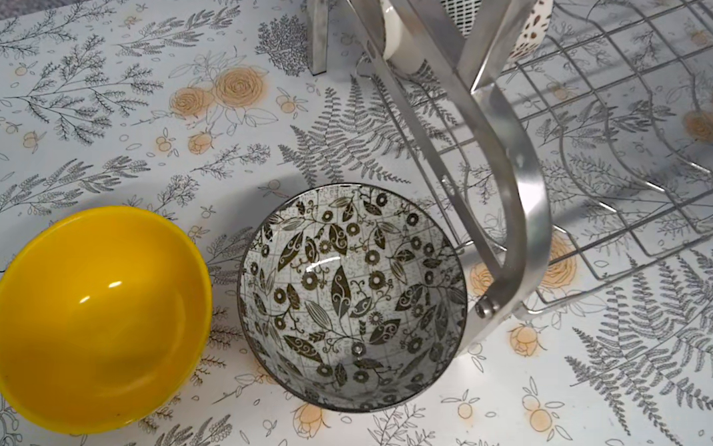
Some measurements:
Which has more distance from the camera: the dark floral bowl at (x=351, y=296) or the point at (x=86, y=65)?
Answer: the point at (x=86, y=65)
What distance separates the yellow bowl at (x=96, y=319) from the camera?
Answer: 24.2 cm
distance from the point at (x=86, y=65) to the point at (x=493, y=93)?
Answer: 32.6 cm
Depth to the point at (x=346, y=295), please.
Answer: 28.2 cm
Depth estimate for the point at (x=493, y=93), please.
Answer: 18.8 cm
